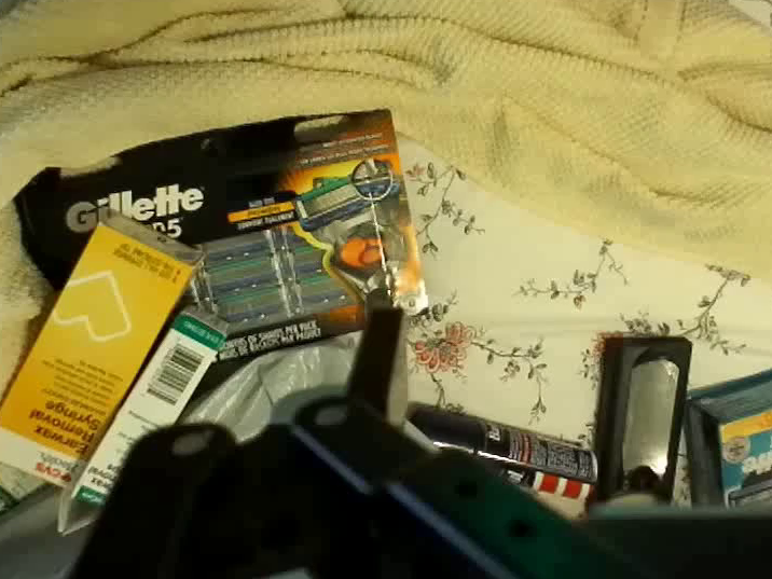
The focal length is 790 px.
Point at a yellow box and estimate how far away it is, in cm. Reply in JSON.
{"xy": [129, 276], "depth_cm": 38.4}
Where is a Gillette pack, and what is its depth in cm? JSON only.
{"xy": [757, 419], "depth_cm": 54.0}
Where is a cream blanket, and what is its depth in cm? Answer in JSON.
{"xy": [566, 69], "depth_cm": 45.6}
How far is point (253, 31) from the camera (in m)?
0.409
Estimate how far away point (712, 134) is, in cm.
49.0
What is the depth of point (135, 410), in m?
0.388
